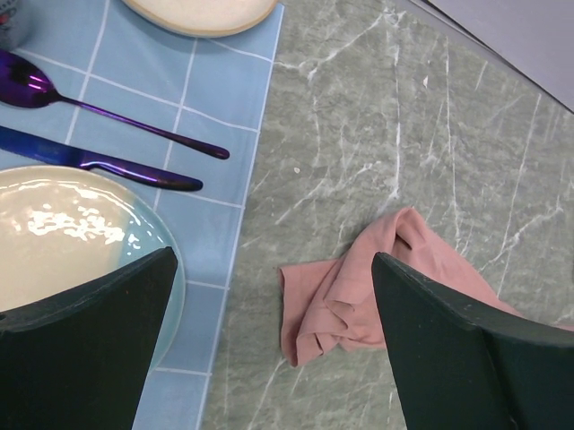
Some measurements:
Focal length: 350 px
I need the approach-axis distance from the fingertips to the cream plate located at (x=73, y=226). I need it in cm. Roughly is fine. 10 cm
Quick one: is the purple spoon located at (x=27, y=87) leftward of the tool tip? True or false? true
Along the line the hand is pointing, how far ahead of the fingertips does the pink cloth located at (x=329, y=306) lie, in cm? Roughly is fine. 8 cm
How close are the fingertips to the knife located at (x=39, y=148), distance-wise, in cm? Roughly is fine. 26 cm
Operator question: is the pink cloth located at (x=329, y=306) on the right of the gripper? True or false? true
